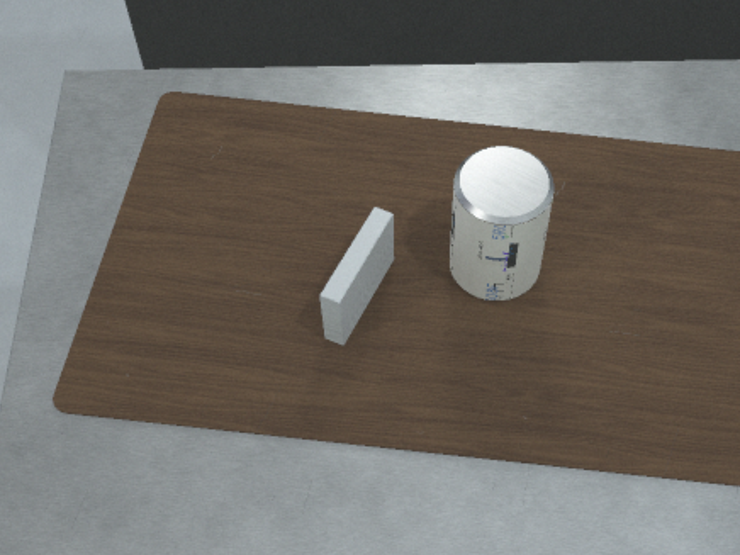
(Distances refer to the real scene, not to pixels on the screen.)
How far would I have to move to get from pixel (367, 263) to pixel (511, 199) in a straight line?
12.1 cm.
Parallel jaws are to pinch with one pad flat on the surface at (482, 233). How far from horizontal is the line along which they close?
0 degrees.
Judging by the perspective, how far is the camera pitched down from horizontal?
56 degrees.
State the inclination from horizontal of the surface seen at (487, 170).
0 degrees.
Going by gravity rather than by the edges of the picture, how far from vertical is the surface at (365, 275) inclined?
1 degree.
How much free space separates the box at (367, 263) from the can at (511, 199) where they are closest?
4.5 cm.
